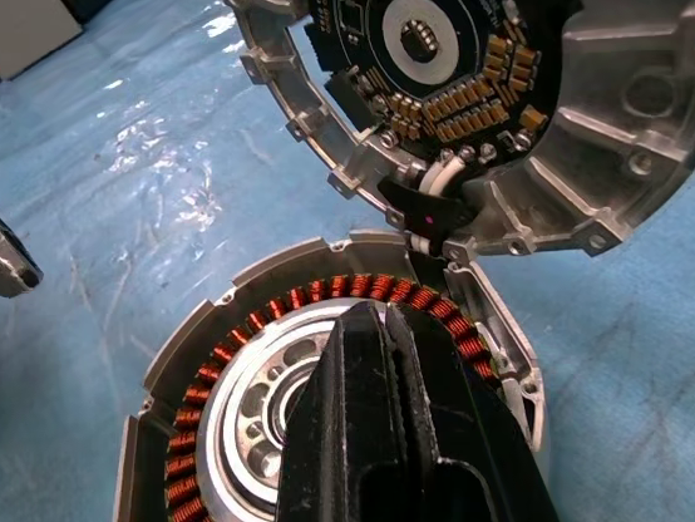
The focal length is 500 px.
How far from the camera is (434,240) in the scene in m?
0.113

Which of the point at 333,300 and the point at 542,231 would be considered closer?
the point at 542,231

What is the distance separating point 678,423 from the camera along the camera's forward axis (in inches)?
4.17

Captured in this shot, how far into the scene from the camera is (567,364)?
12.3 cm

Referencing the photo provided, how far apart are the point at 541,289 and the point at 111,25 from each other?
70.2 cm

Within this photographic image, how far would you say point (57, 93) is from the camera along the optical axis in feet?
1.691

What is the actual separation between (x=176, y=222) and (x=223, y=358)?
13.0 centimetres

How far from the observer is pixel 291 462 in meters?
0.063

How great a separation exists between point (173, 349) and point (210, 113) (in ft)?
0.730

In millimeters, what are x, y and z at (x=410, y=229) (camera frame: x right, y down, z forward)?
(14, -7, 116)

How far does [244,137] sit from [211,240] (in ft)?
0.263

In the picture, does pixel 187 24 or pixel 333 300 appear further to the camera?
pixel 187 24

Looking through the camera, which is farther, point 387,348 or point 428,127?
point 428,127

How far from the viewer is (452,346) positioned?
78 mm

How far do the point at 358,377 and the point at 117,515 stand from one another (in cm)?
7.1

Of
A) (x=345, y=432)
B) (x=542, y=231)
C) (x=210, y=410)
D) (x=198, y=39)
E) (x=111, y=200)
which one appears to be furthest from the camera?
(x=198, y=39)

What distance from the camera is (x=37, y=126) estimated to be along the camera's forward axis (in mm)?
460

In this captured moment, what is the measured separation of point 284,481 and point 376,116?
0.075m

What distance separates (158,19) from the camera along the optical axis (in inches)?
21.96

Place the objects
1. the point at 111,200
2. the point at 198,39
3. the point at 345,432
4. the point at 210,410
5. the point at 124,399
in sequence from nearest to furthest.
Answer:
the point at 345,432, the point at 210,410, the point at 124,399, the point at 111,200, the point at 198,39

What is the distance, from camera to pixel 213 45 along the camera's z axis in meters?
0.403

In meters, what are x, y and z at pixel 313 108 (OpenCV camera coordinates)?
(-0.008, -0.035, 0.113)

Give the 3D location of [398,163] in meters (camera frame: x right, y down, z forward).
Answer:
(0.011, -0.021, 0.108)
